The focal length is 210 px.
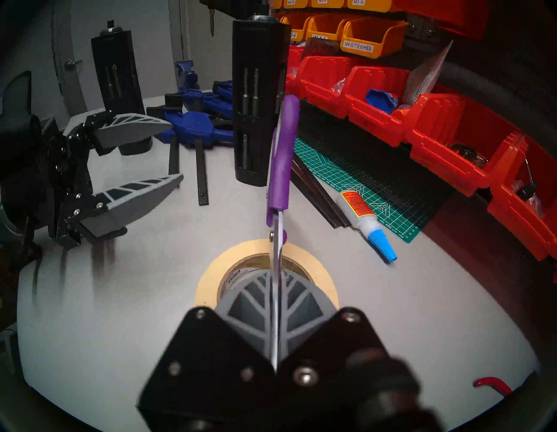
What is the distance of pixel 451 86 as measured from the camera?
27.8 centimetres

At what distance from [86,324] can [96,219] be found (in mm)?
101

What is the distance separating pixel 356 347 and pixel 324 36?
50.0cm

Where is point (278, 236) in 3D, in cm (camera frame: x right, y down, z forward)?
(0.2, 1.2, 11.8)

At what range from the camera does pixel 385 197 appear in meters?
0.31

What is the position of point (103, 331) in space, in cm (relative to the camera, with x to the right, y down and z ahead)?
(-14.5, 10.0, 15.1)

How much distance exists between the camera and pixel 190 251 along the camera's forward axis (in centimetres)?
21.9

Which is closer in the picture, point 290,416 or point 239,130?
point 290,416

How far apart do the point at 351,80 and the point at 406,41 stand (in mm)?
199

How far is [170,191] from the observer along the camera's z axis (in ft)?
0.56

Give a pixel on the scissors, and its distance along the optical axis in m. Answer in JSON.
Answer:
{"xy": [283, 157], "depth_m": 0.125}

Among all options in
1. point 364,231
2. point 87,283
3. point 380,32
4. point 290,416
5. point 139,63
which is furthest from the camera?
point 139,63

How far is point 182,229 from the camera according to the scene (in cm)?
23.9

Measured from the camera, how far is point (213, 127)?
0.37m

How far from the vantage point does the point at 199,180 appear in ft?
0.95

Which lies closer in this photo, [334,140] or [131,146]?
[131,146]

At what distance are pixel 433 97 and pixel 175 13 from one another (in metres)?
2.19

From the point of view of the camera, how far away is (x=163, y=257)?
211 mm
